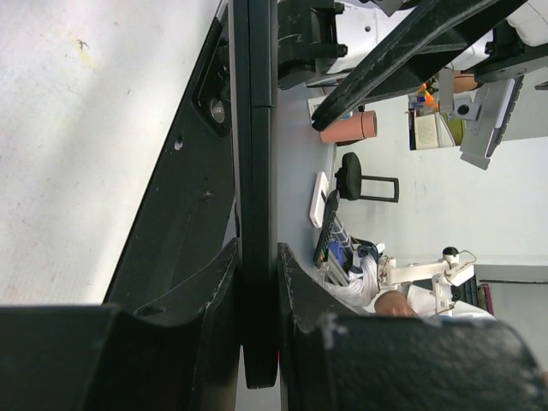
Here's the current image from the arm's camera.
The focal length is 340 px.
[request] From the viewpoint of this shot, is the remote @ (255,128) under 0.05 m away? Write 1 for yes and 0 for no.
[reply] 0
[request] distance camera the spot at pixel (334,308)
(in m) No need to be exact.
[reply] 0.08 m.
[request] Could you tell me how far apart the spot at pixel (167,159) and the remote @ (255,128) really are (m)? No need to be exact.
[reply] 0.27 m.
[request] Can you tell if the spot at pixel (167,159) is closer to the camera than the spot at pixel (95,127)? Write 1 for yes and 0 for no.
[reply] 0
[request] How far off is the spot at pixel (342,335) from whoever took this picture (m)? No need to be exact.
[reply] 0.03 m.
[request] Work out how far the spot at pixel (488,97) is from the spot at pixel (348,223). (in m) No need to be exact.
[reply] 1.81 m.
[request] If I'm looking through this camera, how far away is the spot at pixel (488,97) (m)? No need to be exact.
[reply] 0.67 m.
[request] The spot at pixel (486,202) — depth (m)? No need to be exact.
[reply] 2.17 m.
